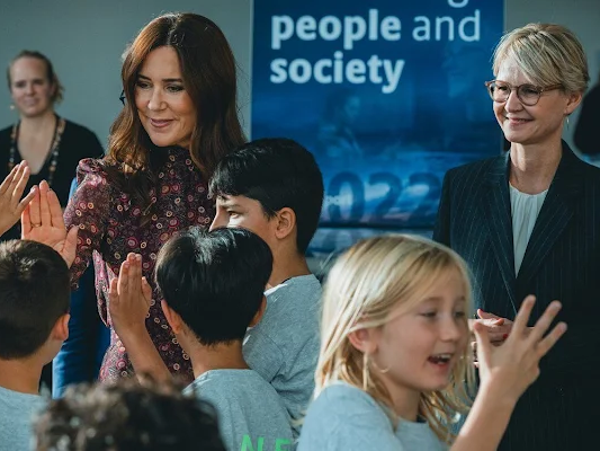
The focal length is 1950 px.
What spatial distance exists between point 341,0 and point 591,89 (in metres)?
2.10

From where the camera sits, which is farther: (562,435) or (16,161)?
(16,161)

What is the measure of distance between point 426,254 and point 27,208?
1525 millimetres

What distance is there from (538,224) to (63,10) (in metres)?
6.46

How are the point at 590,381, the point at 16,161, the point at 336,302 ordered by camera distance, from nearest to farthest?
the point at 336,302 → the point at 590,381 → the point at 16,161

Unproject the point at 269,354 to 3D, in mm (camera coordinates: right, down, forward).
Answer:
(-72, 305, 4619)

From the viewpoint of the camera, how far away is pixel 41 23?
11.1 m

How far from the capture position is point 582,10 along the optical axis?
10766 millimetres

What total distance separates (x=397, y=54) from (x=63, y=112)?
2.65 meters

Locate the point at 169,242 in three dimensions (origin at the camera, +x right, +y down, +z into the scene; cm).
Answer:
(-31, 4, 460)

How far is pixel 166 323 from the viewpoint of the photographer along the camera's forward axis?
5.07 metres

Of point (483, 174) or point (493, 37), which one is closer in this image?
point (483, 174)

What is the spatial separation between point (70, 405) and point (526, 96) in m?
2.93

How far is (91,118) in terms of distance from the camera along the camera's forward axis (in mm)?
11258

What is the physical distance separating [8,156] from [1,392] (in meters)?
5.27

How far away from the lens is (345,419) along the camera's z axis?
352cm

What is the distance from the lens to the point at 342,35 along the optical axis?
30.9ft

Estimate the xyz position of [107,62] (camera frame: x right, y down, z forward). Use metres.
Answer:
(-1.10, -0.93, 11.18)

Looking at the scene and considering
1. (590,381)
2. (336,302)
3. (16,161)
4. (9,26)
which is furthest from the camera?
(9,26)

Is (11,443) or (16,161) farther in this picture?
(16,161)

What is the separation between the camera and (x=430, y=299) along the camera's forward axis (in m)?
3.76

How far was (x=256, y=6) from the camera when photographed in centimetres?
946

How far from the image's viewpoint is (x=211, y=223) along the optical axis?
5207 millimetres
